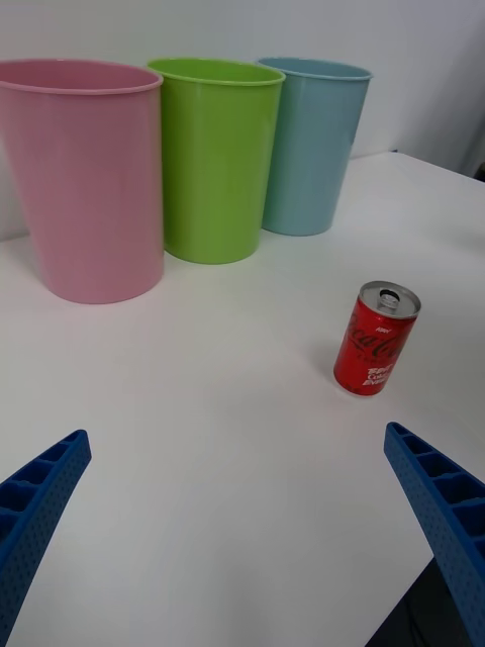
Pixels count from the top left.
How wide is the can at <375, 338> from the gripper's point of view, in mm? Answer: Maybe 51 millimeters.
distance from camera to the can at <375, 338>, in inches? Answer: It's 13.2 inches away.
